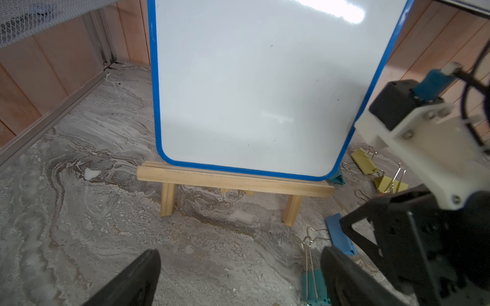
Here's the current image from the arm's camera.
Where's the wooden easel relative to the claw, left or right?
left
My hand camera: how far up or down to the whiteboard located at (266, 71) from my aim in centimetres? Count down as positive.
-8.2
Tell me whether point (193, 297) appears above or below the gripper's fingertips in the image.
below
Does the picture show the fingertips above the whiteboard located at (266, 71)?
no
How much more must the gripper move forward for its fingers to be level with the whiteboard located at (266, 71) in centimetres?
11.0
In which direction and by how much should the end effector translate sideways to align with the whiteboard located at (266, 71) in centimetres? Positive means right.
+2.3
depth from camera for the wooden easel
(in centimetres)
17.6
